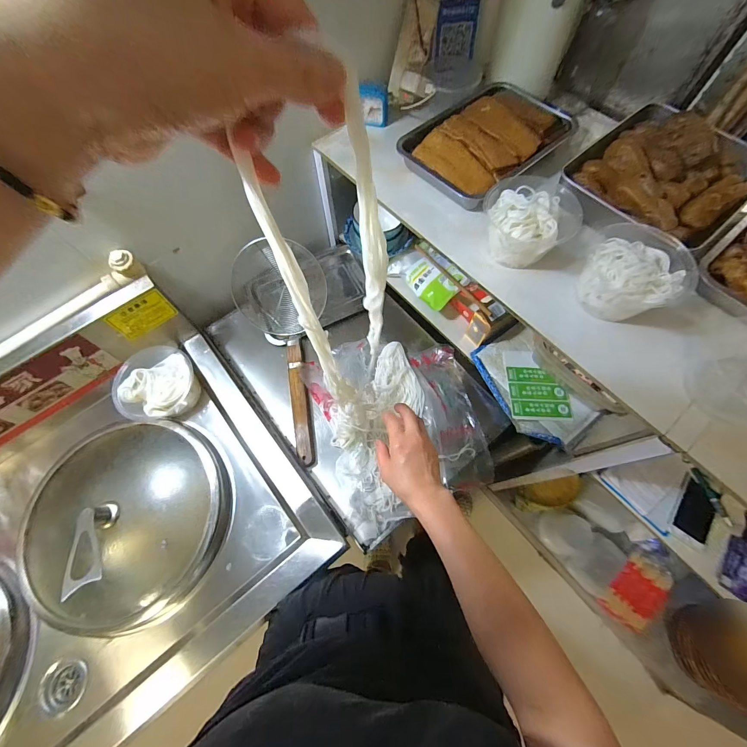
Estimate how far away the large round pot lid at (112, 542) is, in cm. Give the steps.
Endpoints: (127, 422), (127, 634)
Real size ≈ 34.1 cm
Apparent size = 634 - 422 = 212 px
Focal length ≈ 330 px
Depth = focal length * real size / apparent size = 330 * 34.1 / 212 = 53.1 cm
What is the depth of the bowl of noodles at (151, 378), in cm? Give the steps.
Endpoints: (111, 386), (200, 386)
Real size ≈ 17.0 cm
Apparent size = 200 - 111 = 89 px
Depth = focal length * real size / apparent size = 330 * 17.0 / 89 = 63.0 cm
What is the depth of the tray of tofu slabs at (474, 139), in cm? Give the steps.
Endpoints: (396, 146), (573, 120)
Real size ≈ 33.8 cm
Apparent size = sqrt((573 - 396)^2 + (146 - 120)^2) = 179 px
Depth = focal length * real size / apparent size = 330 * 33.8 / 179 = 62.3 cm
